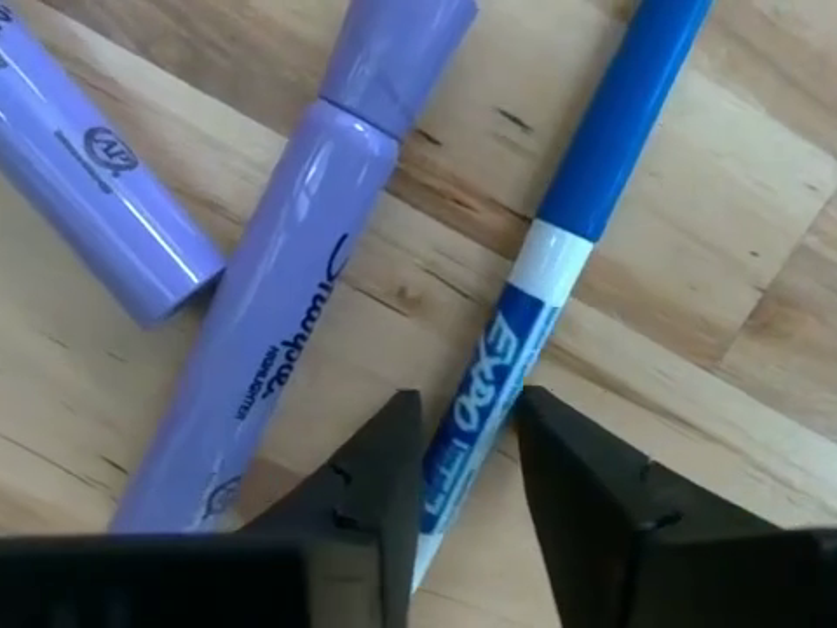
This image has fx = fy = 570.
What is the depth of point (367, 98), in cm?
7.9
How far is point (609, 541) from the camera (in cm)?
6.5
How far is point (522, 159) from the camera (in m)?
0.093
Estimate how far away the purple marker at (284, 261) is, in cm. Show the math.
True size ≈ 1.5 cm
Opposite edges: (241, 240), (333, 286)
Size in pixels = √((333 - 241)² + (286 - 240)²) = 103 px
Distance = focal length · true size / size in pixels = 570 · 1.5 / 103 = 8.3 cm
